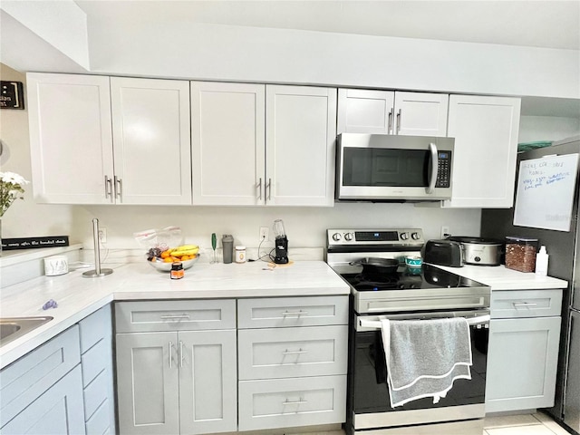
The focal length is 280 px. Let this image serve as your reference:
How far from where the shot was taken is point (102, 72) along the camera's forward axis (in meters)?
1.59

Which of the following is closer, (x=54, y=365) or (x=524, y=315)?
(x=54, y=365)

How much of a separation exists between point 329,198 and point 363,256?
56cm

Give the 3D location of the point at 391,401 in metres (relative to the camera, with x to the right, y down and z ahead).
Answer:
(0.54, 0.99, 1.48)

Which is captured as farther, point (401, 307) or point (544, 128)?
point (544, 128)

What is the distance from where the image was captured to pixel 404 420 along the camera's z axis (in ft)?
5.01

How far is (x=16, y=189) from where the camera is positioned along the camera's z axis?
1485 mm

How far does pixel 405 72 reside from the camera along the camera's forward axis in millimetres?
1755

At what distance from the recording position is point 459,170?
6.21 feet

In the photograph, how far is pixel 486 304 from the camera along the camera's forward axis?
157 cm

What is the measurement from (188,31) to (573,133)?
3114 mm

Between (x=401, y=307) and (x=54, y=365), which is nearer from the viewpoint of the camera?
(x=54, y=365)

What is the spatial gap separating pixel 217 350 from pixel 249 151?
1165 millimetres

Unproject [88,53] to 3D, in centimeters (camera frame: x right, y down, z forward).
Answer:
(-114, -93, 156)

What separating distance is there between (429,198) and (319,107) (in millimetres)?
925

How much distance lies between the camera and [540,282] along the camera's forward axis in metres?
1.69

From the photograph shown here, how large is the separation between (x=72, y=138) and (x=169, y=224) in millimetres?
768

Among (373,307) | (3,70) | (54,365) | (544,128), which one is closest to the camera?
(54,365)

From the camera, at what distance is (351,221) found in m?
2.17

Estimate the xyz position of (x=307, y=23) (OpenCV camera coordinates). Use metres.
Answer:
(0.10, -1.14, 1.62)

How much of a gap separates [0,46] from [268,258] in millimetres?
1832

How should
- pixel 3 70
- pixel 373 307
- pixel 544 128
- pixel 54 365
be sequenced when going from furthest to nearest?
pixel 544 128, pixel 3 70, pixel 373 307, pixel 54 365

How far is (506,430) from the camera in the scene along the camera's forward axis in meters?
1.74
